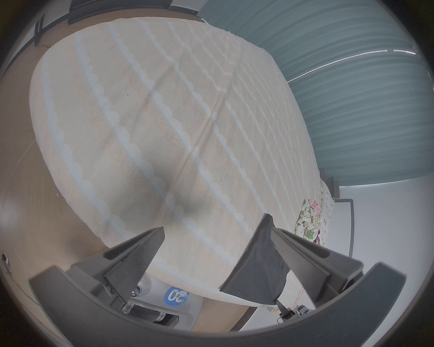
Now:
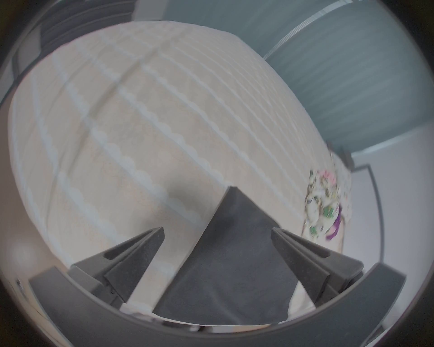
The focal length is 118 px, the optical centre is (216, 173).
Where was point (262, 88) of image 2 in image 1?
[288, 128]
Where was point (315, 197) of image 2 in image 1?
[303, 222]
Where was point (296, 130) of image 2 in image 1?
[301, 166]
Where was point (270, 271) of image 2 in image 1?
[274, 266]
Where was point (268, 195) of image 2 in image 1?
[279, 219]
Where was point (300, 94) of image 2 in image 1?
[310, 124]
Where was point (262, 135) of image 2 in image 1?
[284, 175]
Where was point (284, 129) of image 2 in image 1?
[295, 168]
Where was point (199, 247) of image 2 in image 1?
[252, 249]
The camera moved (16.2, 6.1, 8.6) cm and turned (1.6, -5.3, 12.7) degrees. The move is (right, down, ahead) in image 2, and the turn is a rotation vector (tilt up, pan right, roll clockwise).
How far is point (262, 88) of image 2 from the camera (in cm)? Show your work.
In image 1: (288, 128)
Lens distortion: too large to triangulate
Estimated depth ≈ 40.6 cm
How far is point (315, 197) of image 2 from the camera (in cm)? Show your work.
In image 1: (303, 222)
Lens distortion: too large to triangulate
Estimated depth ≈ 33.5 cm
